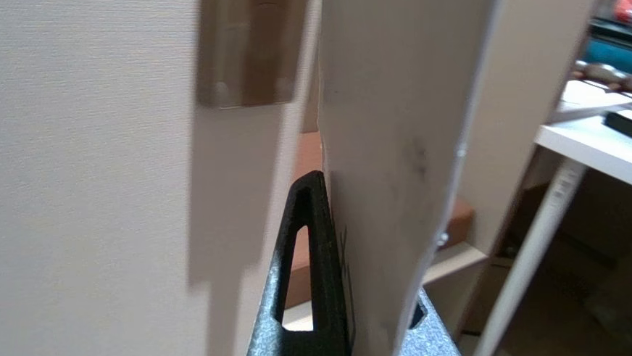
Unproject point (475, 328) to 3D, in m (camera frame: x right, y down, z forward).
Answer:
(0.457, 0.436, 1.366)

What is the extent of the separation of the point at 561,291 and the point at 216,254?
1579 millimetres

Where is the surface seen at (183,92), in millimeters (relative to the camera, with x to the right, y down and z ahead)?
(-88, -57, 313)

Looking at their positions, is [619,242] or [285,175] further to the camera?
[619,242]

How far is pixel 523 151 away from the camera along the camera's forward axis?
3.035 feet

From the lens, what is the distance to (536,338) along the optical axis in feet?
4.66

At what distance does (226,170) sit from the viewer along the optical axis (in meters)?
0.36

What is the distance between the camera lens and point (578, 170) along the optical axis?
88.9 cm

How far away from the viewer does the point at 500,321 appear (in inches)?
41.51

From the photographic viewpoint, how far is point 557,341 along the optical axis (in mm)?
1427

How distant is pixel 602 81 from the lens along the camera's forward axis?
1193mm

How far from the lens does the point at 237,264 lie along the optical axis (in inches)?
16.48

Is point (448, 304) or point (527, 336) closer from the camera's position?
point (448, 304)

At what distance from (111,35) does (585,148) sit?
2.651 feet

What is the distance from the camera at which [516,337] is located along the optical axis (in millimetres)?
1404

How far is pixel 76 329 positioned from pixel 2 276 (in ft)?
0.25

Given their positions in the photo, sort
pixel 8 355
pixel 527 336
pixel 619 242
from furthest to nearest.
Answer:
pixel 619 242, pixel 527 336, pixel 8 355

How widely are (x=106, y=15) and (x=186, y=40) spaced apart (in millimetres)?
51

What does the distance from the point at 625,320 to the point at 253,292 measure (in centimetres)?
148.6

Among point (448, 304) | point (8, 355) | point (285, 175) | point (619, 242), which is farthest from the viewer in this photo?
point (619, 242)

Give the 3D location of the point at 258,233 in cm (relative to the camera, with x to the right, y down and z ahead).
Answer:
(-5.2, 5.0, 41.9)

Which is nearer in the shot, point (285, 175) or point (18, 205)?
point (18, 205)

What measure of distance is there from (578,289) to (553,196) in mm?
936
